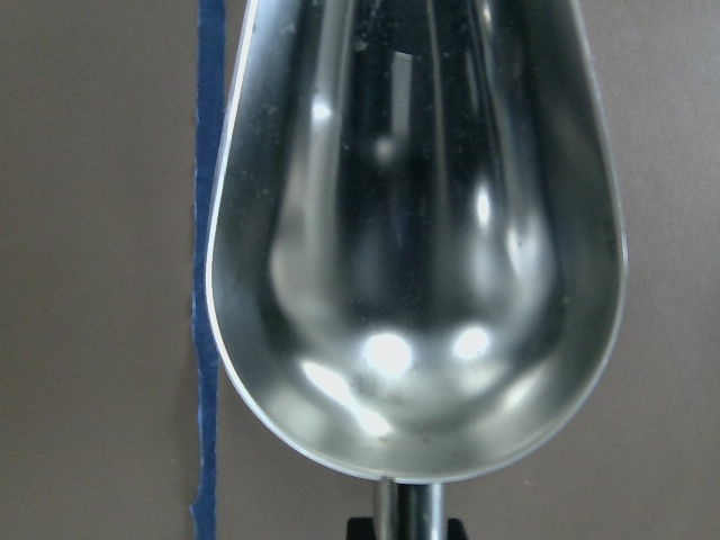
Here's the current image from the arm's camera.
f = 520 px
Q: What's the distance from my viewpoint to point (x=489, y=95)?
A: Around 0.159 metres.
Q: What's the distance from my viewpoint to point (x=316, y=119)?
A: Around 0.158 metres.
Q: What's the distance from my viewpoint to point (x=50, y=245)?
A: Around 0.189 metres.
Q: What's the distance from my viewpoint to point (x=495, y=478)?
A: Around 0.199 metres.
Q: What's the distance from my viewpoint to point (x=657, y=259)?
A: Around 0.194 metres.
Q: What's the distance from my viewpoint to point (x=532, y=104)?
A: Around 0.162 metres.
